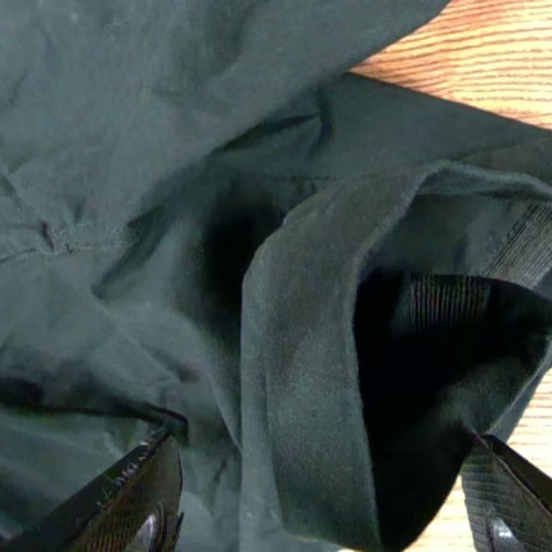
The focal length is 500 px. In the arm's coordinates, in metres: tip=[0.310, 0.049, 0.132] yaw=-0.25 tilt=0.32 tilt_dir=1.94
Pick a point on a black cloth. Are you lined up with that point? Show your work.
Black cloth: pixel (200, 236)
Where the gripper would land: (391, 298)
Offset right in the picture ≈ -0.093 m
Offset up in the picture ≈ 0.028 m
Picture right, in the arm's axes = (cos(yaw), sin(yaw)) = (cos(-0.25), sin(-0.25)) = (0.969, -0.247)
Picture up, in the arm's axes = (-sin(yaw), cos(yaw)) = (0.247, 0.969)
Move = offset right * picture right + offset up * picture up = -0.093 * (0.969, -0.247) + 0.028 * (0.247, 0.969) = (-0.083, 0.050) m
Target = tip + move = (0.310, 0.049) + (-0.083, 0.050) = (0.227, 0.099) m
Distance to move = sqrt((-0.083)^2 + 0.050^2) = 0.097 m
Lined up (within 0.02 m)? 0.097 >= 0.02, so no
